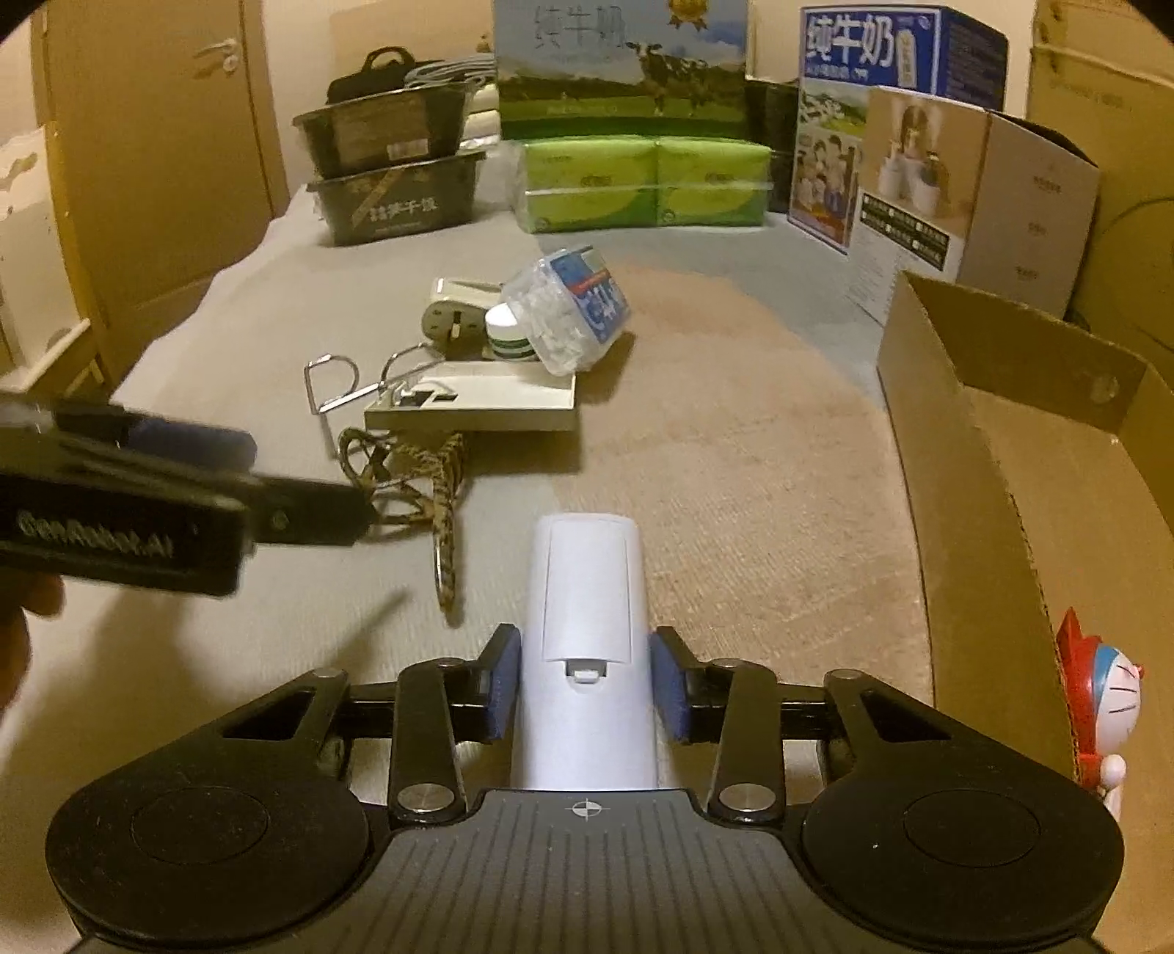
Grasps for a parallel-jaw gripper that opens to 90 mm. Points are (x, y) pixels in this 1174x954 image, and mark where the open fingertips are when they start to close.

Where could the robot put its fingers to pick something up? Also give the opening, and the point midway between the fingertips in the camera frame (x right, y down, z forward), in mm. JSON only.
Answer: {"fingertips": [[409, 572], [486, 566]], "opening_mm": 28, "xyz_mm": [-48, 21, 186]}

